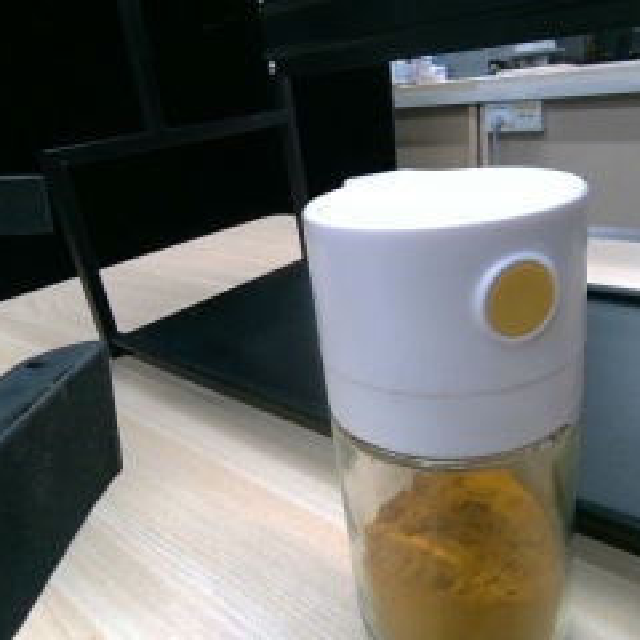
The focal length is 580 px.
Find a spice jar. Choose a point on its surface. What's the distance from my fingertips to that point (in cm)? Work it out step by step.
Where the fingertips would meet: at (386, 354), depth: about 11.2 cm
Spice jar: at (446, 249), depth: about 10.9 cm
Forward = object depth - fingertip depth = 10.9 - 11.2 = -0.3 cm
Right of the fingertips: about 1.1 cm
Down from the fingertips: about -2.0 cm
Distance = sqrt(forward^2 + right^2 + down^2) = sqrt((-0.3)^2 + 1.1^2 + (-2.0)^2) = 2.3 cm
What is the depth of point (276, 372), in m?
0.335
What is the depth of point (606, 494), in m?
0.221
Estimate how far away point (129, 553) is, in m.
0.227
